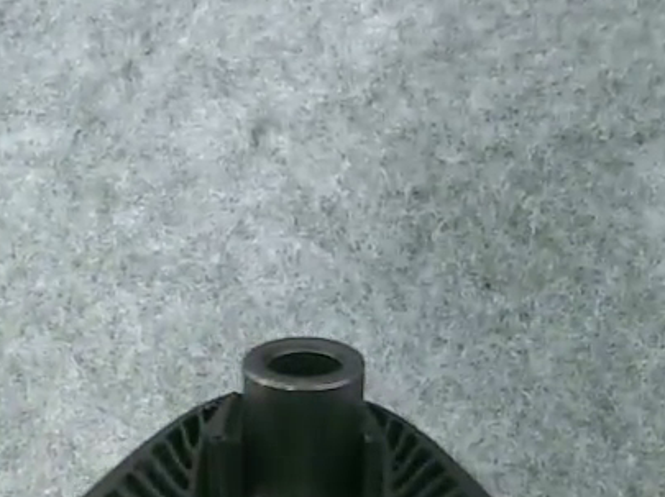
Question: is the camera less than 100 mm away from the spot at pixel (314,132)
Answer: No

Question: Give the 3D distance separating the spot at pixel (314,132) and the spot at pixel (385,443). I need it in millimeters. Number only.
Answer: 126

Question: Give the depth of the spot at pixel (385,443) relative to the camera. I need it in millimeters. Number only.
Answer: 118

